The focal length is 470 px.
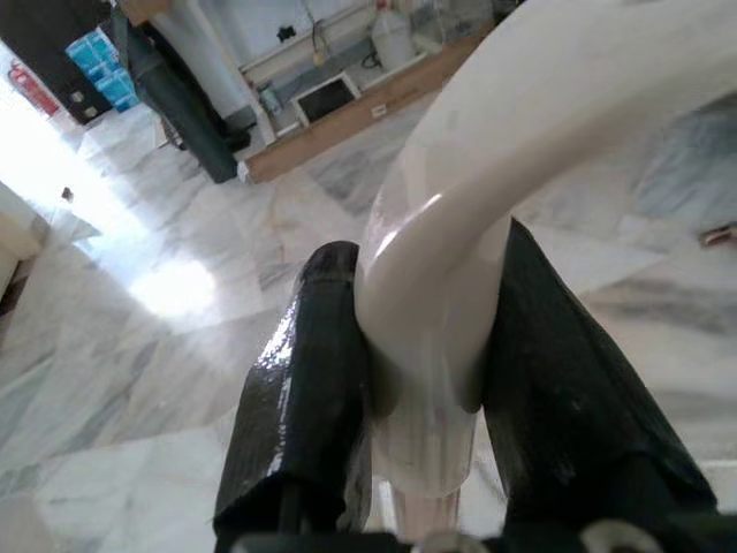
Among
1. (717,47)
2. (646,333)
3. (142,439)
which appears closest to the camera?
(717,47)

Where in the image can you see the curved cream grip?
[461,230]

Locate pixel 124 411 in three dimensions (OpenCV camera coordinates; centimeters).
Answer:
(-59.5, 34.8, 113.4)

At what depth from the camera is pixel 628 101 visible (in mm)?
62

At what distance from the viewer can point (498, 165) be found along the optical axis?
6.9cm

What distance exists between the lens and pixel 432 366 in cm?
6.7

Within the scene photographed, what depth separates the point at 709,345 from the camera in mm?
785

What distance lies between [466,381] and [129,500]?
43.45 inches

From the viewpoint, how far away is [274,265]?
130.1cm

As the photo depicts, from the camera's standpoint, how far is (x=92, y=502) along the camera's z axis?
0.98 meters

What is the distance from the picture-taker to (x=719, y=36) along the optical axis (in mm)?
65

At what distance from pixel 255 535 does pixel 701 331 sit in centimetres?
94.2

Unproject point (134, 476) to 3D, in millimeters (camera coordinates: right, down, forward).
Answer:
(-497, 439, 983)

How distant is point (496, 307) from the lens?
0.211 ft

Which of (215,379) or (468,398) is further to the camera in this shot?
(215,379)

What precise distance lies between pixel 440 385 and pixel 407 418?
1.3 centimetres

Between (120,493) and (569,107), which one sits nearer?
(569,107)

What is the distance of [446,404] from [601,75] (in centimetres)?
5.3
